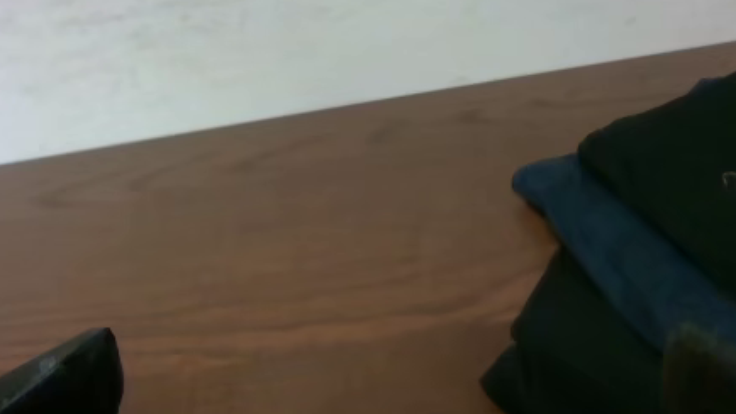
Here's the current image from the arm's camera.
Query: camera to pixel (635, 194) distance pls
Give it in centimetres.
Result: Roughly 31.7cm
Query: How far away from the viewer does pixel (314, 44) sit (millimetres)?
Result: Roughly 566mm
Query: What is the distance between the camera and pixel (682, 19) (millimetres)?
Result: Roughly 580mm
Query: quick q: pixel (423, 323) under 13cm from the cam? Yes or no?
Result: No
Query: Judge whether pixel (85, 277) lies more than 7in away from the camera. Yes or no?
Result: Yes
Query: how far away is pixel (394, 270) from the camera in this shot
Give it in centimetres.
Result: Roughly 37.4cm
